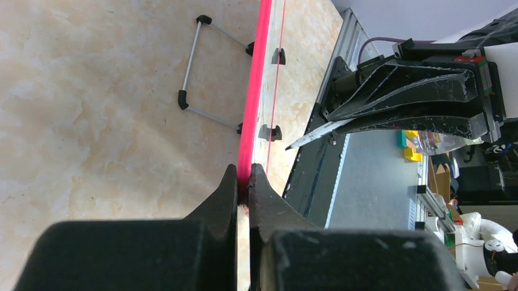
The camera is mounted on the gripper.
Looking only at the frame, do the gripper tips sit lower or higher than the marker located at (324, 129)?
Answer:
lower
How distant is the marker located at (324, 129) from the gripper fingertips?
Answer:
16.7 centimeters
